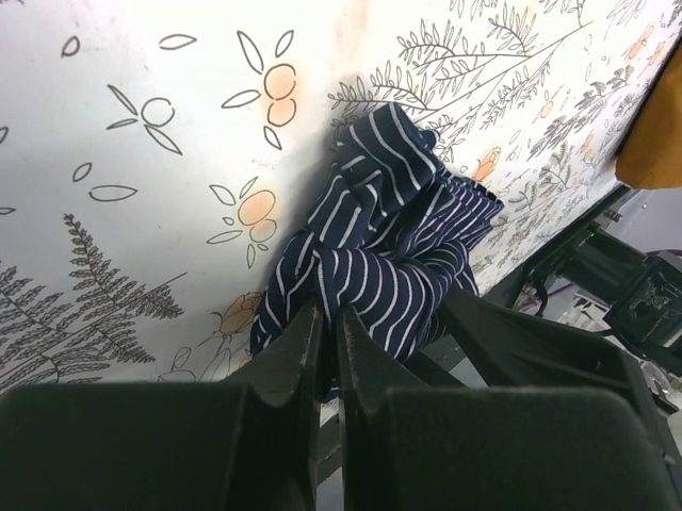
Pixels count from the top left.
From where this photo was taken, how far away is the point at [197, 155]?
About 102mm.
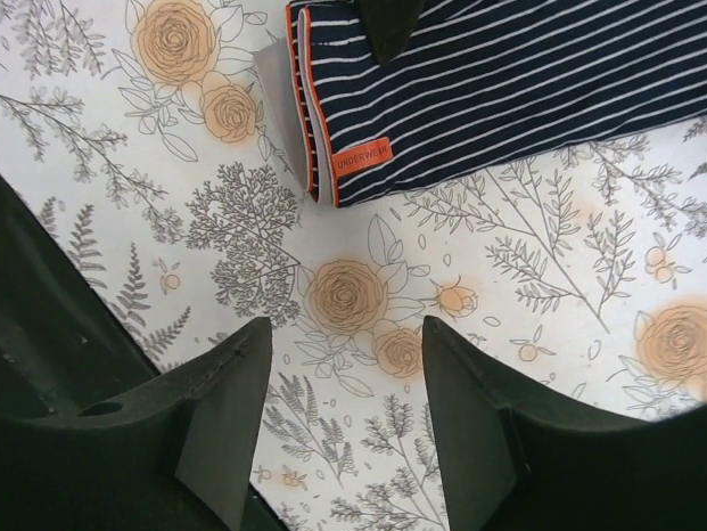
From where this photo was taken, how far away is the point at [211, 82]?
About 212mm.
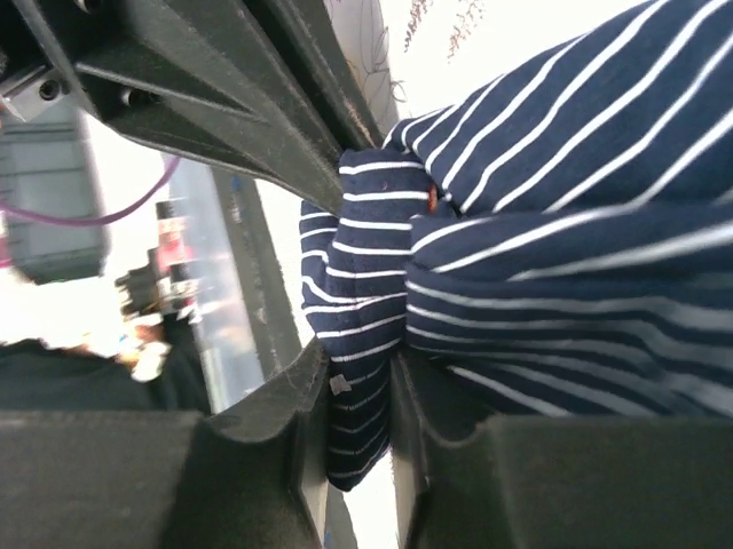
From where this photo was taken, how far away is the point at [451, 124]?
About 97mm.
